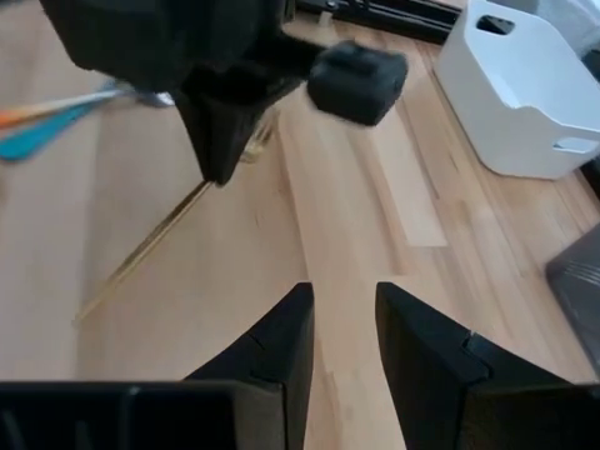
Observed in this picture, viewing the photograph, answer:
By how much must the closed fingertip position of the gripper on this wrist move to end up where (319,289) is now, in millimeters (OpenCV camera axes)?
(0, 25, 171)

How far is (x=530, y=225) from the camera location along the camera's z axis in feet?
1.297

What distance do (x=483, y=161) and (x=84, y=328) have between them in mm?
388

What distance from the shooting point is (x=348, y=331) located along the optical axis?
26.9 cm

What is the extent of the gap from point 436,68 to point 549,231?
0.229 m

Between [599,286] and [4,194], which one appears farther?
[599,286]

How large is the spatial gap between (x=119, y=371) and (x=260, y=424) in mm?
205

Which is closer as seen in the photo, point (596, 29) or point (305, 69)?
point (305, 69)

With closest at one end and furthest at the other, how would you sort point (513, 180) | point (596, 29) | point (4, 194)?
point (4, 194), point (513, 180), point (596, 29)

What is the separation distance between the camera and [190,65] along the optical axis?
5.32 inches

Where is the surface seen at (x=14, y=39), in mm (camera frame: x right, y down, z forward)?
(-214, -139, 308)

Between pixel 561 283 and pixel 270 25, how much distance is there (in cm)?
32.6

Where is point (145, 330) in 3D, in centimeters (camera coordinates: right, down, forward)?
(-8.7, 5.9, 23.0)

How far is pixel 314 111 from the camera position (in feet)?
1.238

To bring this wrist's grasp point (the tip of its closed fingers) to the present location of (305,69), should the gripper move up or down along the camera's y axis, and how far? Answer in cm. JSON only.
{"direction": "up", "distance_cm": 8.8}

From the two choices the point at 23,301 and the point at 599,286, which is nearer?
the point at 23,301

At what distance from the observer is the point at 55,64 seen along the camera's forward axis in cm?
30.8

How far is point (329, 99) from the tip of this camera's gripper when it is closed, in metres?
0.092

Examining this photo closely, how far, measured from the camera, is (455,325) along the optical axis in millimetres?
79

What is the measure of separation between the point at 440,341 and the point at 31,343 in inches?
8.48

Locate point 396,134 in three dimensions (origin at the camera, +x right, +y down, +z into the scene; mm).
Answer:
(97, -90, 401)

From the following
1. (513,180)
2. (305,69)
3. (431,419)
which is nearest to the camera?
(431,419)

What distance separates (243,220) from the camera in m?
0.289

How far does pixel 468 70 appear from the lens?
16.95 inches

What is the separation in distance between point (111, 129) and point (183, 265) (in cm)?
11.8

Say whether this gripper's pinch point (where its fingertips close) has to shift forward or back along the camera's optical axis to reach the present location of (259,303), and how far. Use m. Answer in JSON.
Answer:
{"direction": "forward", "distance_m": 0.151}

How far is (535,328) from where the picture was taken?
0.326 metres
